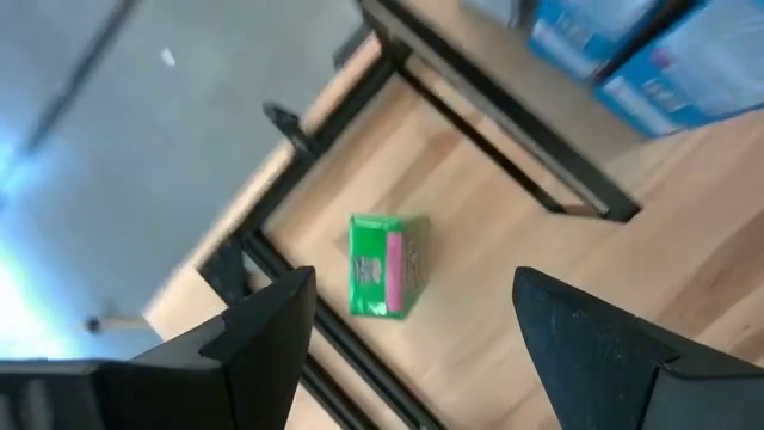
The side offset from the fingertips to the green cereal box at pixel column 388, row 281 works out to 0.8cm to the left.
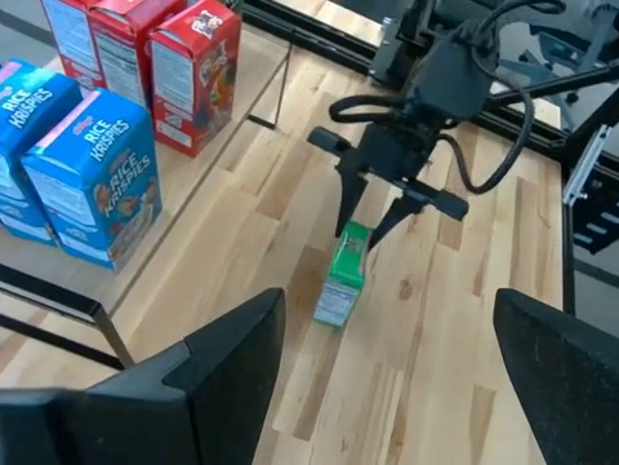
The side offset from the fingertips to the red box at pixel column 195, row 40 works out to 13.8cm to the left.
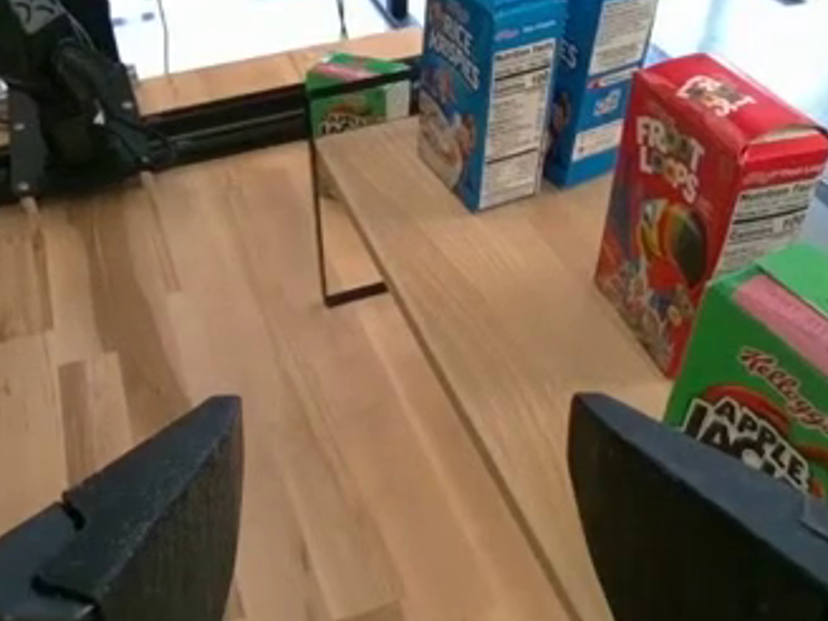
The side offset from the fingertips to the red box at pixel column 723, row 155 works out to 13.2cm to the right.
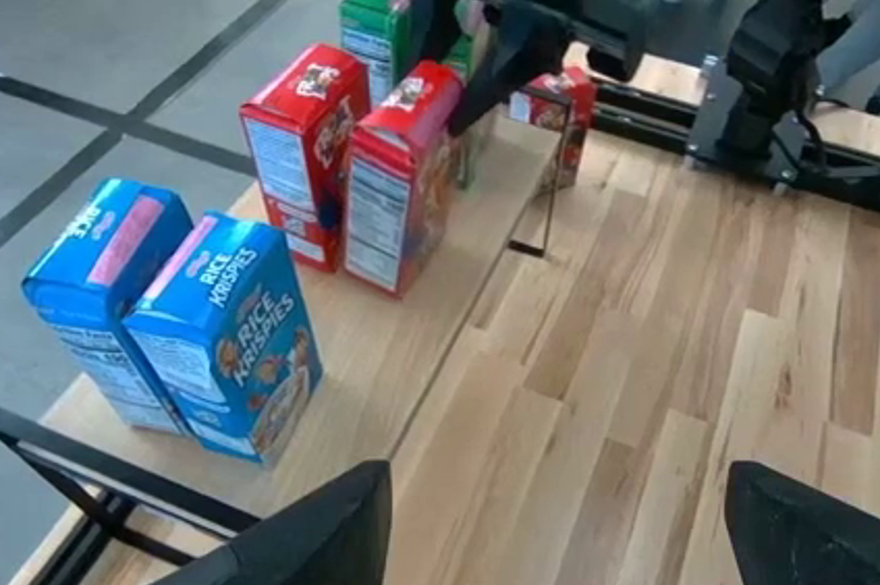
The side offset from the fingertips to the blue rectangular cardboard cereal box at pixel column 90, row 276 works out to 19.3cm to the left.
